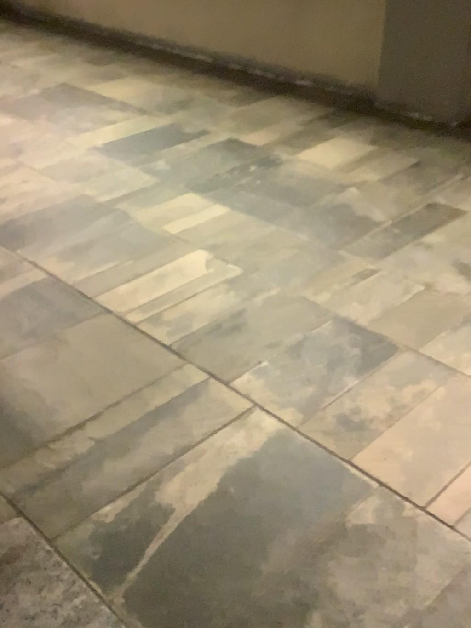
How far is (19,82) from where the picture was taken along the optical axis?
4.10m

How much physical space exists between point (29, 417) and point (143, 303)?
1.82 ft

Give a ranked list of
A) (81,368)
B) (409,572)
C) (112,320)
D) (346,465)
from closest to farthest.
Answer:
(409,572) → (346,465) → (81,368) → (112,320)

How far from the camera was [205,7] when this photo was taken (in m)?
4.46

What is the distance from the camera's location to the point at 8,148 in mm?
3207

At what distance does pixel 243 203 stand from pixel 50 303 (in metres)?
0.89

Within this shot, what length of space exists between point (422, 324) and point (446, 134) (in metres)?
1.72

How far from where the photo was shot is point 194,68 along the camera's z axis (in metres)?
4.42

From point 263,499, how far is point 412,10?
2726 mm

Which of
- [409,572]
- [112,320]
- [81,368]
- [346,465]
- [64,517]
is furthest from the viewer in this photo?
[112,320]

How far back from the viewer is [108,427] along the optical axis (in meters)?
1.69

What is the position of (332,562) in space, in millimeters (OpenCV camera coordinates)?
(177, 452, 1392)

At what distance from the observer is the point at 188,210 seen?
266cm

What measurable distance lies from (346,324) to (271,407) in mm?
410

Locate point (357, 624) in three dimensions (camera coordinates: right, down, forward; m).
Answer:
(0.20, 0.52, 1.29)

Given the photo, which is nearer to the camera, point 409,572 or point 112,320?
point 409,572

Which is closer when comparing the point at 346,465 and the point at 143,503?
the point at 143,503

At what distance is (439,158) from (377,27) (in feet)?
3.15

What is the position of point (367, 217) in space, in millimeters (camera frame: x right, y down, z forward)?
(465, -342, 2623)

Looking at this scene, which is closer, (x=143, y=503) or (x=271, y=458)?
(x=143, y=503)

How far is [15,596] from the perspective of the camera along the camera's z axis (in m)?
1.31

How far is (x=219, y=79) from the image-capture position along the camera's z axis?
13.8 feet

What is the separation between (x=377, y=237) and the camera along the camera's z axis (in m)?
2.49
